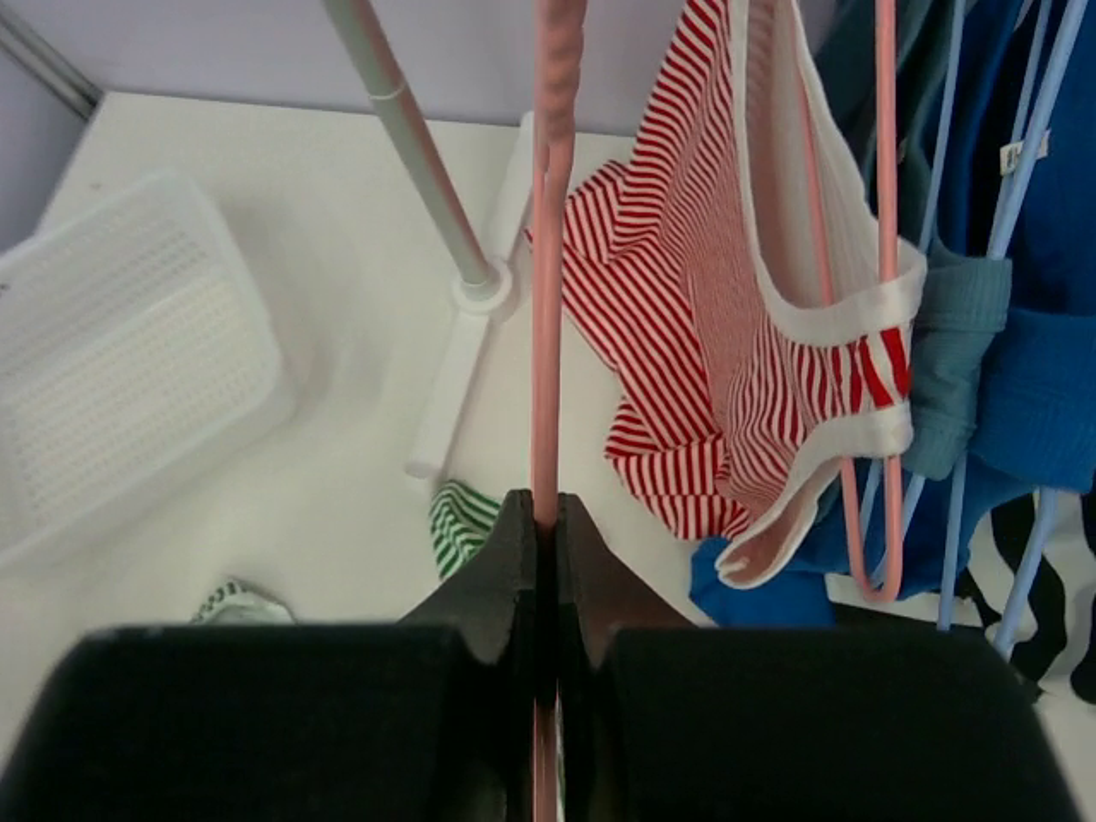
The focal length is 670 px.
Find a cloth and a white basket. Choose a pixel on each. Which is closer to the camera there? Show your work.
Cloth: at (463, 512), depth: about 52.7 cm
White basket: at (142, 369), depth: about 63.6 cm
Comparison: 52.7 < 63.6
Closer: cloth
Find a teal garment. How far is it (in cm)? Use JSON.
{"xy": [964, 300], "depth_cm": 18.4}
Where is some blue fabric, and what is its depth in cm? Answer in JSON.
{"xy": [793, 600], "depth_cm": 46.6}
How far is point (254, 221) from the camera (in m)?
0.68
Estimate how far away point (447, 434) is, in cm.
55.2
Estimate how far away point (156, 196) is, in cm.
58.4
